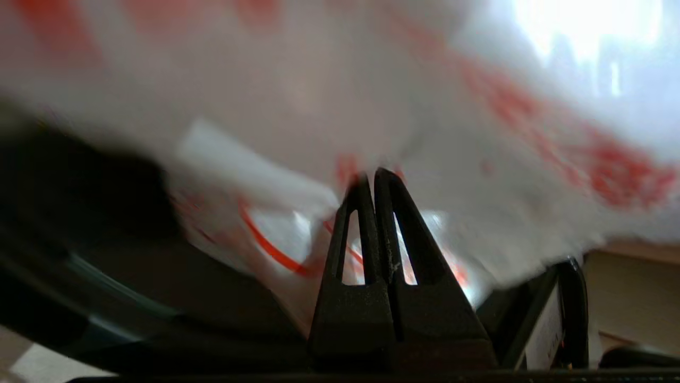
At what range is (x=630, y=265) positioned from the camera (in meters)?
1.027

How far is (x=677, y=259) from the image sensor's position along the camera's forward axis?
984 millimetres

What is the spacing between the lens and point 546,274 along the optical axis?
34.8 cm

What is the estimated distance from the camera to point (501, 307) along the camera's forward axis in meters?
0.331

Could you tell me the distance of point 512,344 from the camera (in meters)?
0.300

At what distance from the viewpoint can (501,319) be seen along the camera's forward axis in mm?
321

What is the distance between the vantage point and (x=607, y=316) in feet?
3.103

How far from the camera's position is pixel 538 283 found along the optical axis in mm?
344

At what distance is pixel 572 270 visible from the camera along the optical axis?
333 millimetres
